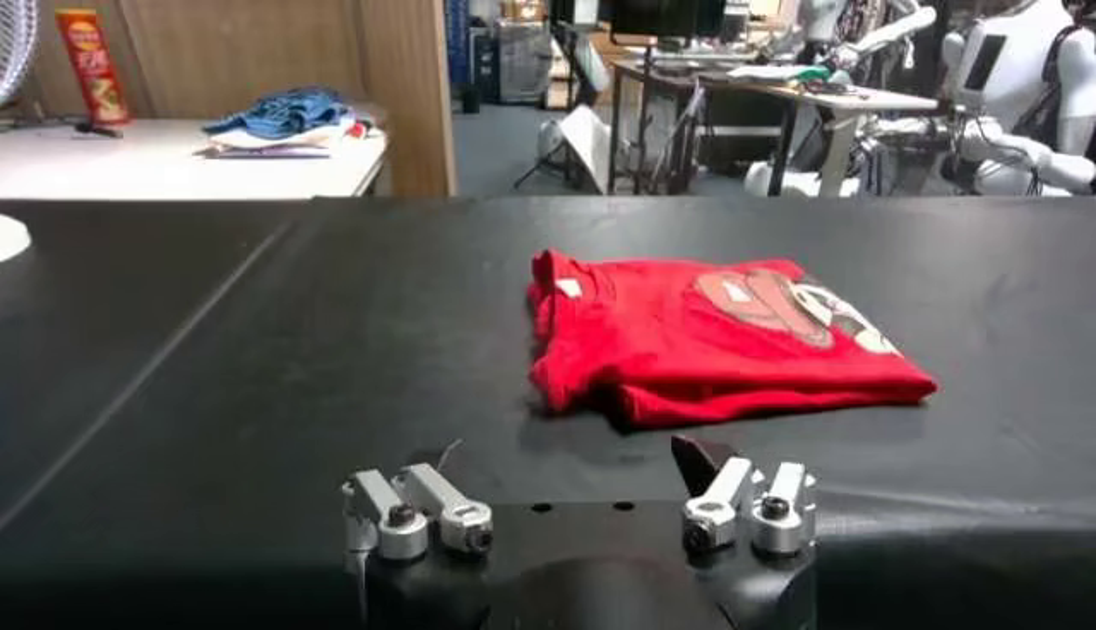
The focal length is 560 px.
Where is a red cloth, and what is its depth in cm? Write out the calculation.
Position in the image: (716, 341)
Endpoints: (536, 336), (894, 350)
Size in the image = sqrt((894 - 536)^2 + (350 - 336)^2) = 358 px
Real size ≈ 26.6 cm
Distance = focal length * real size / size in the image = 560 * 26.6 / 358 = 41.6 cm
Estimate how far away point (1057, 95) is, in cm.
166.1
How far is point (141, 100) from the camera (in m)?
1.296
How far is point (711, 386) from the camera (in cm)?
37.0
